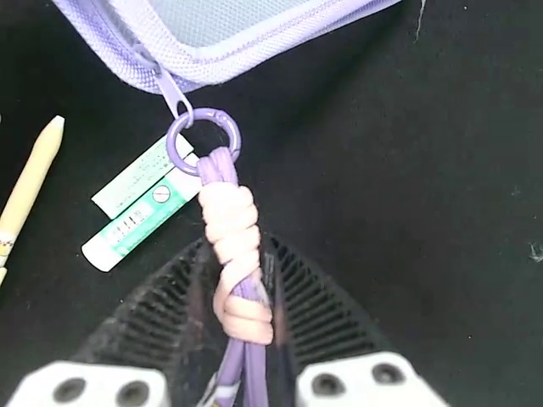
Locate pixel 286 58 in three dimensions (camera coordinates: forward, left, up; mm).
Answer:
(243, -13, 89)

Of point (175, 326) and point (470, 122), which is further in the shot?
point (470, 122)

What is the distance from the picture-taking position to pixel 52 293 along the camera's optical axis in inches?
8.70

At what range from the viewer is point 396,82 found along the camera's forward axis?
10.32 inches

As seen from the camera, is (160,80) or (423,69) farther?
(423,69)

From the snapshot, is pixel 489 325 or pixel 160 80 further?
pixel 489 325

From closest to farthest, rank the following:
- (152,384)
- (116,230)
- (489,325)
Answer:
1. (152,384)
2. (116,230)
3. (489,325)

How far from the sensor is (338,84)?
0.25 meters

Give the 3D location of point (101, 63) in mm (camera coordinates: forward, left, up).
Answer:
(218, 93, 77)

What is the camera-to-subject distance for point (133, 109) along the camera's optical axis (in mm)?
224

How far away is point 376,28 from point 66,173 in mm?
213

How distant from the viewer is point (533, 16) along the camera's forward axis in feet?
0.93

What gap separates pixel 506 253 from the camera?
0.30 m

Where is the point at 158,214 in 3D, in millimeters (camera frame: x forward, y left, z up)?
(223, 62, -8)

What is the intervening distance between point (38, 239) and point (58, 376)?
16.9 cm

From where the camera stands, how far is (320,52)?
0.812 feet

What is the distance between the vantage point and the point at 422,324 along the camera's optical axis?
0.932ft

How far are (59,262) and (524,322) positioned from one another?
1.121ft

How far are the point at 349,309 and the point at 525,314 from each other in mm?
289

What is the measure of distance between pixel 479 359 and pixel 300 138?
0.22m

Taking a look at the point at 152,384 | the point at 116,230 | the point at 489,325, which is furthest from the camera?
the point at 489,325

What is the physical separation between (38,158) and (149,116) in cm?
6.4

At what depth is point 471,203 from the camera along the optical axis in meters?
0.29
